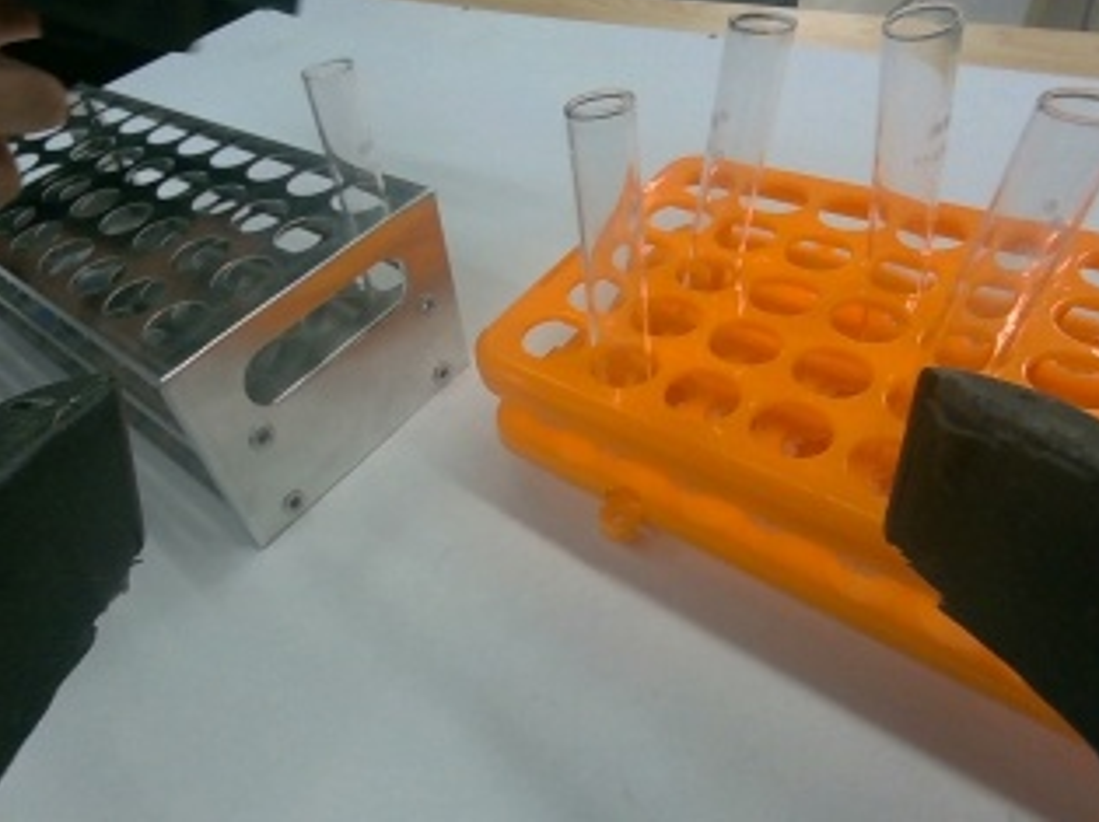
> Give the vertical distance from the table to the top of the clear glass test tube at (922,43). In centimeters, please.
about 11.5 cm
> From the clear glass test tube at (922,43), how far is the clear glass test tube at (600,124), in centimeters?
about 7.0 cm
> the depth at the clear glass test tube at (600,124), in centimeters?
about 15.9 cm
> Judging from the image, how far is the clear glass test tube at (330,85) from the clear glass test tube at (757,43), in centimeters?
about 11.2 cm
